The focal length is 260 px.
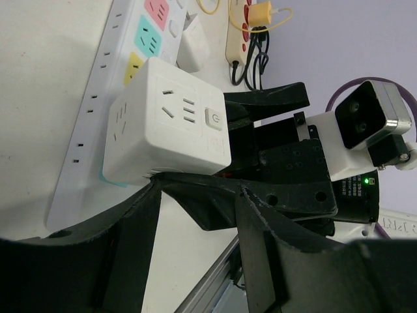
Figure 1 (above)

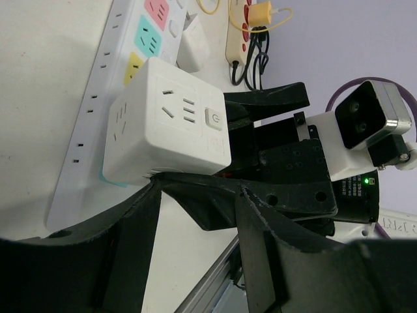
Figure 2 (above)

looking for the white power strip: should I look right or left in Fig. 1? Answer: Left
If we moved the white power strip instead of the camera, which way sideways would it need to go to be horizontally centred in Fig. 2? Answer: Right
